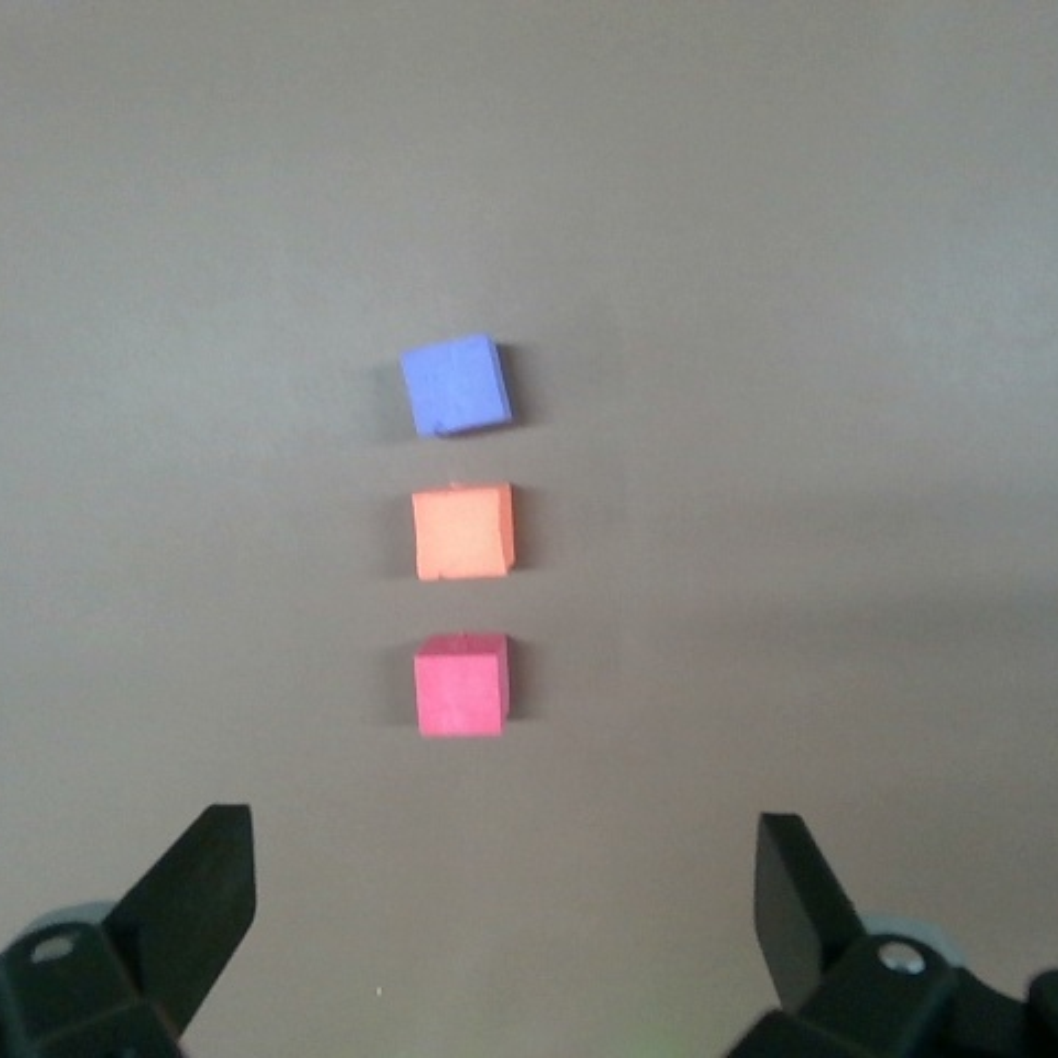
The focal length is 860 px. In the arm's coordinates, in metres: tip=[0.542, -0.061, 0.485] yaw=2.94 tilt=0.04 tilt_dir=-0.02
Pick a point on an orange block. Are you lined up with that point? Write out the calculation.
Orange block: pixel (461, 519)
Where the gripper would land: (571, 558)
Error right in the picture ≈ -0.075 m
Error up in the picture ≈ 0.036 m
Picture right, in the arm's axes = (cos(yaw), sin(yaw)) = (cos(2.94), sin(2.94)) = (-0.980, 0.200)
Picture up, in the arm's axes = (-sin(yaw), cos(yaw)) = (-0.200, -0.980)
Move = error right × picture right + error up × picture up = -0.075 × (-0.980, 0.200) + 0.036 × (-0.200, -0.980) = (0.066, -0.050) m
Goal = tip + move = (0.542, -0.061) + (0.066, -0.050) = (0.608, -0.111) m
Distance to move = √(0.066² + (-0.050)²) = 0.083 m
Lined up (within 0.02 m)? 0.083 ≥ 0.02, so no
